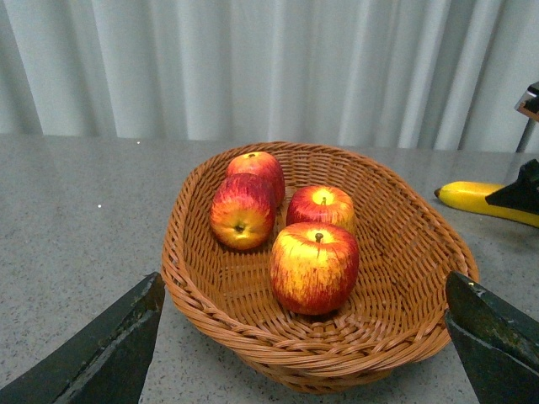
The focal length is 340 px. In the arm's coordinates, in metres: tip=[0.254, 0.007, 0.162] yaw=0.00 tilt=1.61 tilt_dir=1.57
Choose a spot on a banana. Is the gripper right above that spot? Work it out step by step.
Banana: pixel (465, 195)
Going straight down, the gripper lands: below the image
Offset right in the image ~ 0.253 m
Offset up in the image ~ 0.316 m
Image right, in the arm's axes = (cos(yaw), sin(yaw)) = (cos(0.00), sin(0.00)) = (1.000, 0.000)
Image up, in the arm's axes = (-sin(yaw), cos(yaw)) = (0.000, 1.000)
Move = offset right * image right + offset up * image up = 0.253 * (1.000, 0.000) + 0.316 * (0.000, 1.000) = (0.253, 0.316) m
Target = tip + move = (0.254, 0.007) + (0.253, 0.316) = (0.507, 0.323) m
Distance to move = sqrt(0.253**2 + 0.316**2) = 0.405 m
Lined up (within 0.02 m)? 0.405 >= 0.02, so no
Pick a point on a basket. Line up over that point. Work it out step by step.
Basket: pixel (390, 326)
Going straight down, the gripper lands: below the image
Offset right in the image ~ 0.090 m
Offset up in the image ~ 0.108 m
Image right, in the arm's axes = (cos(yaw), sin(yaw)) = (cos(0.00), sin(0.00)) = (1.000, 0.000)
Image up, in the arm's axes = (-sin(yaw), cos(yaw)) = (0.000, 1.000)
Move = offset right * image right + offset up * image up = 0.090 * (1.000, 0.000) + 0.108 * (0.000, 1.000) = (0.090, 0.108) m
Target = tip + move = (0.254, 0.007) + (0.090, 0.108) = (0.344, 0.115) m
Distance to move = sqrt(0.090**2 + 0.108**2) = 0.141 m
Lined up before moving (within 0.02 m)? 0.141 >= 0.02, so no
